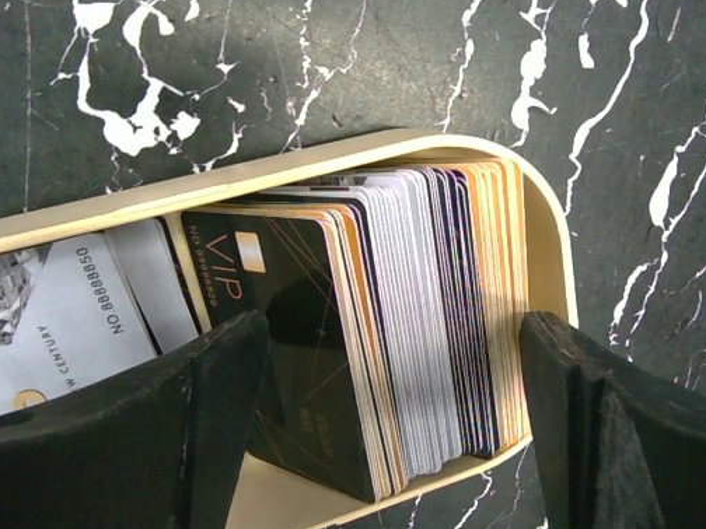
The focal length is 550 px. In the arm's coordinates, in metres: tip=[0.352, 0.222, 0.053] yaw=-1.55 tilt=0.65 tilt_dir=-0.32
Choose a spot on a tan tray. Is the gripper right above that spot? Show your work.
Tan tray: at (278, 505)
Spot straight below the gripper: (394, 320)
Error right in the image ≈ -0.034 m
Error up in the image ≈ -0.058 m
Image right, in the arm's axes = (cos(yaw), sin(yaw)) = (cos(-1.55), sin(-1.55)) = (0.021, -1.000)
Image up, in the arm's axes = (-sin(yaw), cos(yaw)) = (1.000, 0.021)
Move = error right × image right + error up × image up = -0.034 × (0.021, -1.000) + (-0.058) × (1.000, 0.021) = (-0.059, 0.033) m
Goal = tip + move = (0.352, 0.222) + (-0.059, 0.033) = (0.293, 0.255) m
Length of the move = √((-0.059)² + 0.033²) = 0.068 m
Lined up (within 0.02 m)? 0.068 ≥ 0.02, so no
